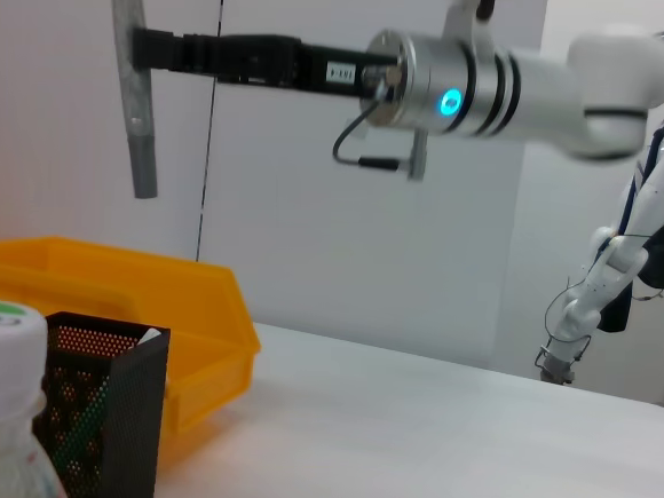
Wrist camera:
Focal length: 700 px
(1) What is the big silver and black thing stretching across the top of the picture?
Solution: It is part of a robot arm.
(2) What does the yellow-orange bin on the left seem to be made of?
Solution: It seems to be made of plastic.
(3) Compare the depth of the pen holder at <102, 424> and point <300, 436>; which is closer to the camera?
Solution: The pen holder at <102, 424>
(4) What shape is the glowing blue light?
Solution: Round, like a ring
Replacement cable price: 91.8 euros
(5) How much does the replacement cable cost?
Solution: 91.8 euros
